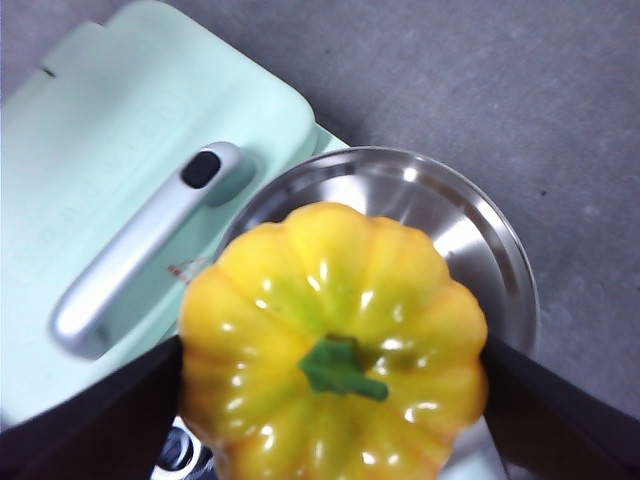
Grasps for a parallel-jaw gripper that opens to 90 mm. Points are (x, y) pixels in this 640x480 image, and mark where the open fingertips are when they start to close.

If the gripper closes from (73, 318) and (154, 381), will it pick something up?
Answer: No

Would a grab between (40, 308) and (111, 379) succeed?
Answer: No

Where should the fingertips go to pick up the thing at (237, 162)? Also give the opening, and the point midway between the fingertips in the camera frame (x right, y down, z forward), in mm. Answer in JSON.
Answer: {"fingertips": [[122, 208], [208, 276]], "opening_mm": 65, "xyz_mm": [-92, 2, 256]}

